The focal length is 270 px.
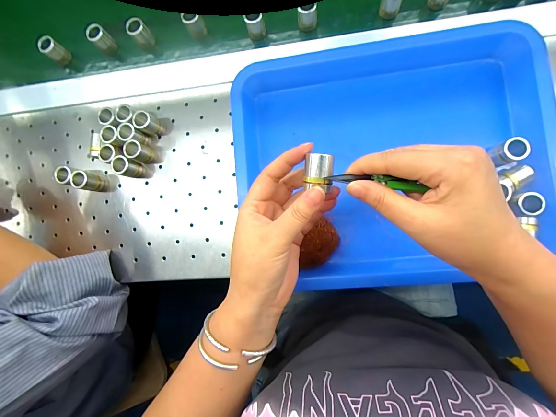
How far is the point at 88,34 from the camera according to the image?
355mm

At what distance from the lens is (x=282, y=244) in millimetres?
206

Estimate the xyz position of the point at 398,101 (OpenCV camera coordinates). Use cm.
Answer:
(14.5, -12.8, 33.0)

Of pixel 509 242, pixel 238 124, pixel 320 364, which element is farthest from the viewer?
pixel 238 124

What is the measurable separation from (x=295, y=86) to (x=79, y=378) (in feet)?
1.698

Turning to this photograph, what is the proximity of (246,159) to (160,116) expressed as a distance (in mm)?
142

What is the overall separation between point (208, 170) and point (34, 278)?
0.703 ft

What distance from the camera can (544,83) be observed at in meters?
0.271

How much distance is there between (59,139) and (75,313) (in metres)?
0.240

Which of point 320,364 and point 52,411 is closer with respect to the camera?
point 320,364

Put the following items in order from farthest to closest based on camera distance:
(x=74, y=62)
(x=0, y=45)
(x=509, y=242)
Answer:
(x=0, y=45)
(x=74, y=62)
(x=509, y=242)

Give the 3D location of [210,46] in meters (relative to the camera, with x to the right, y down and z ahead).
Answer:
(-0.091, -0.218, 0.369)

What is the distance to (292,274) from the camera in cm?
24.2

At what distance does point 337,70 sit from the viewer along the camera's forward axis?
0.333m

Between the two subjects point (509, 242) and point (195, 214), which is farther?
point (195, 214)

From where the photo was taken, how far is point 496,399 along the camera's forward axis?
0.603 ft

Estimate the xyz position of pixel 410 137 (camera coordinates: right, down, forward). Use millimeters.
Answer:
(162, -87, 334)

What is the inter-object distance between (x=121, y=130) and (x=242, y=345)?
0.932 feet

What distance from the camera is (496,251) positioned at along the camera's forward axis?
0.543 ft

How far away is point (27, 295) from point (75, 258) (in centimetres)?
5.2

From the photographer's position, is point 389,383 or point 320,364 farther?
point 320,364

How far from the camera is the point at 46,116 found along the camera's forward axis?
37.8 centimetres

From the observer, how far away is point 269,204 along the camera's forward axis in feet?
0.783
